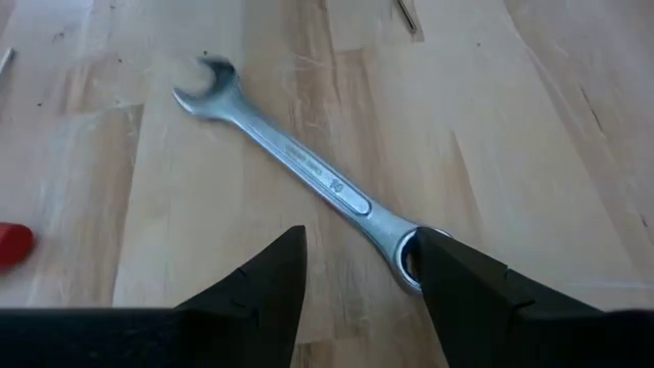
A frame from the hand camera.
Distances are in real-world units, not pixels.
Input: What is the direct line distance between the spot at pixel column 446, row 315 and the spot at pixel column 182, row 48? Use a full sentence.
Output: From the spot at pixel column 446, row 315 to the spot at pixel column 182, row 48 it is 6.4 inches.
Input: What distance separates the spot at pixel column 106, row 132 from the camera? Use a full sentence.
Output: The z-distance from the camera to the spot at pixel column 106, row 132 is 5.6 inches.
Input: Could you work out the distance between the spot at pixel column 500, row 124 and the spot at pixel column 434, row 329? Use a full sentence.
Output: The distance separating the spot at pixel column 500, row 124 and the spot at pixel column 434, row 329 is roughly 3.2 inches.
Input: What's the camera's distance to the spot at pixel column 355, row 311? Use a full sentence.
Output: The z-distance from the camera to the spot at pixel column 355, row 311 is 4.1 inches.
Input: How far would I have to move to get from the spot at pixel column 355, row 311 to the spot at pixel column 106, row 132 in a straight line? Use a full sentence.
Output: Measured in 3D, the distance from the spot at pixel column 355, row 311 to the spot at pixel column 106, row 132 is 5.0 inches.
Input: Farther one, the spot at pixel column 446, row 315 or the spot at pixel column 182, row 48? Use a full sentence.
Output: Of the spot at pixel column 446, row 315 and the spot at pixel column 182, row 48, the camera is farther from the spot at pixel column 182, row 48.
